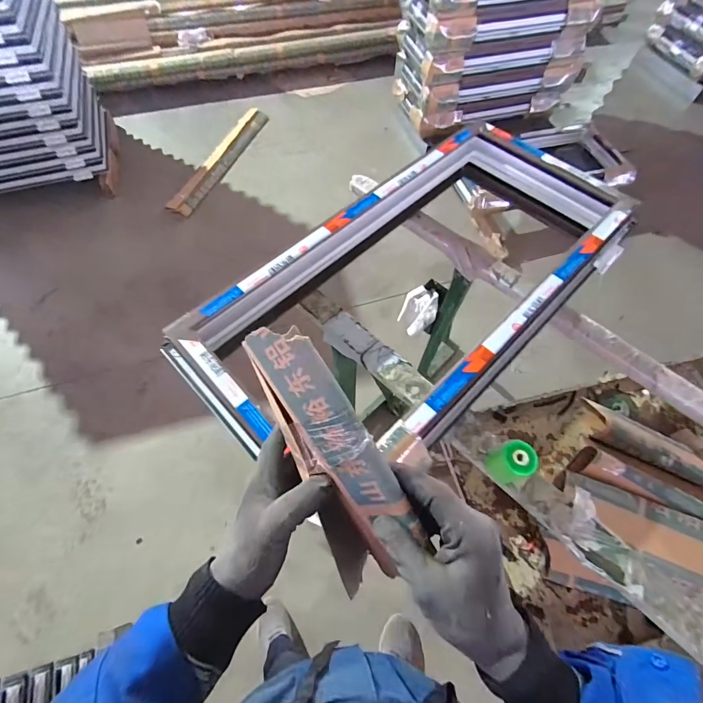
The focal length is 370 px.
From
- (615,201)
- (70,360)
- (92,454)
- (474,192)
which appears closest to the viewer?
(615,201)

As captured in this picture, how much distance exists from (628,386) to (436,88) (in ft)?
7.07

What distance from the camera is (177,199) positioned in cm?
219.3

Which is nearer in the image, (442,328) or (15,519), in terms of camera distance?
(442,328)

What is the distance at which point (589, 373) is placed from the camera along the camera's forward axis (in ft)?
4.30

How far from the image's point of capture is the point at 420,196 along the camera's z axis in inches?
38.31

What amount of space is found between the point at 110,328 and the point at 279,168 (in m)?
1.44

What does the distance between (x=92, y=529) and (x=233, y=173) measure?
2.10m

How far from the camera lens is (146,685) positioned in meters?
0.27

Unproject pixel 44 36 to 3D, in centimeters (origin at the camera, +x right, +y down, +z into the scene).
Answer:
(-146.5, -150.0, 175.6)

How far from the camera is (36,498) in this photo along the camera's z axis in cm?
146.3

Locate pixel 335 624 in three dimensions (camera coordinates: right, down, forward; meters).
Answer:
(-0.052, 0.884, 1.193)

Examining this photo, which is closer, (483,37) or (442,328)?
(442,328)

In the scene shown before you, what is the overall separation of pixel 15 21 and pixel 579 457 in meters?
2.75

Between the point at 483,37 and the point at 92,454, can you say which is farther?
the point at 483,37

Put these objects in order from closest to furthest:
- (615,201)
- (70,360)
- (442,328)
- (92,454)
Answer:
1. (615,201)
2. (442,328)
3. (92,454)
4. (70,360)

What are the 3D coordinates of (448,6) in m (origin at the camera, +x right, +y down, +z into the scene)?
(0.512, -1.821, 1.944)

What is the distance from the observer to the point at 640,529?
722 millimetres

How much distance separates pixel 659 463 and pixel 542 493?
15.49 inches

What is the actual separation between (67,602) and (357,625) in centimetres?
99.0

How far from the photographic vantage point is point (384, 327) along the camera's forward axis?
197.1 centimetres

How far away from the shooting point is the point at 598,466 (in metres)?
0.78

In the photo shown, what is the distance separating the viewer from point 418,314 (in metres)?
1.22
